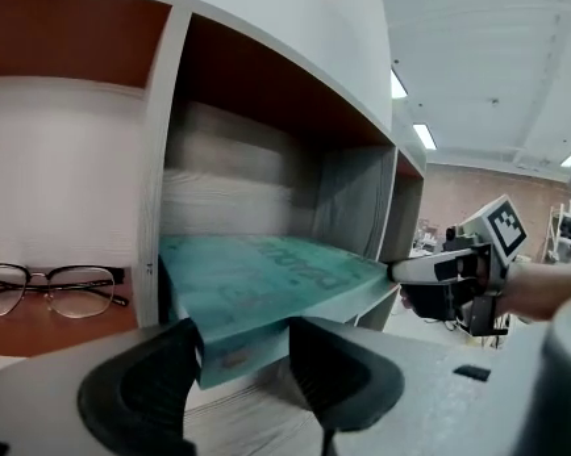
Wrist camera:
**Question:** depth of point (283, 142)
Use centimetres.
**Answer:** 29.4

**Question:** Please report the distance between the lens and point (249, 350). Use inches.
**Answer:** 3.5

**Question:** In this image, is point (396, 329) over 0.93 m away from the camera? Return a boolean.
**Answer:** true

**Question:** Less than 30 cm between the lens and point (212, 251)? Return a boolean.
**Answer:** true

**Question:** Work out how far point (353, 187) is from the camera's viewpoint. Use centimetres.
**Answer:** 32.9

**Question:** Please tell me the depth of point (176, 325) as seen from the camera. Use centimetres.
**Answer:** 7.3

